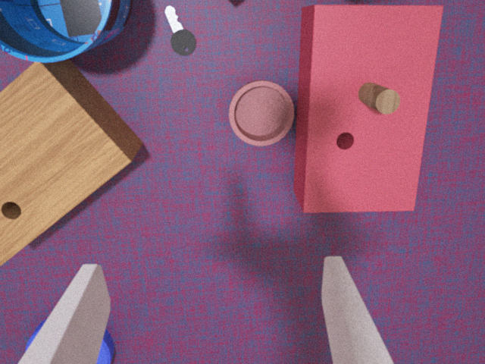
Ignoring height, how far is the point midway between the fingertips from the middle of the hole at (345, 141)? 11.2 centimetres
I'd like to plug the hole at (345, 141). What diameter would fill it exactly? 1.5 centimetres
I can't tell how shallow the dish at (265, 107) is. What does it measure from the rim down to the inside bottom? 1.7 centimetres
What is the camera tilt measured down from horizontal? 70°
